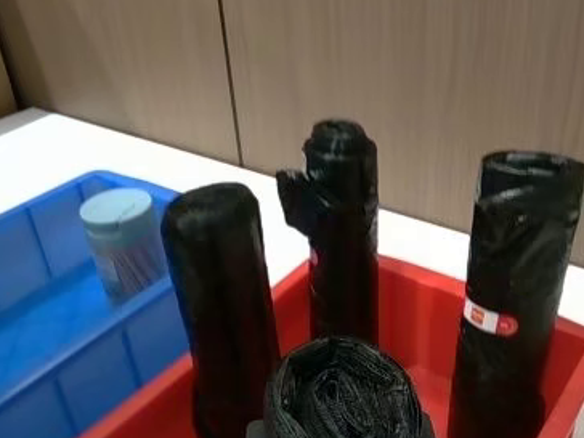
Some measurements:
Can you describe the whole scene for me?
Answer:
Two plastic bins, one blue and one red, sit on a white surface in front of a wood-grain panel. The red bin holds several black plastic rolls standing upright. The blue bin has a small clear container with a pale blue lid and thin sticks inside.
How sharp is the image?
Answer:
Fairly soft and slightly blurry.
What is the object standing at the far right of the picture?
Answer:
It is a roll of shiny black plastic, which looks like bin bags, with a red and white label.
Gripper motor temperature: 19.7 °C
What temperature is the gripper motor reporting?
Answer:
19.7 °C
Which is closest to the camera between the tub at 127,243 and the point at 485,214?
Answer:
the point at 485,214
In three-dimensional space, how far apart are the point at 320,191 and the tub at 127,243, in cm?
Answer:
around 16.4 centimeters
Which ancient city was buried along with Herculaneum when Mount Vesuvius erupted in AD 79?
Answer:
Pompeii was buried in that eruption.
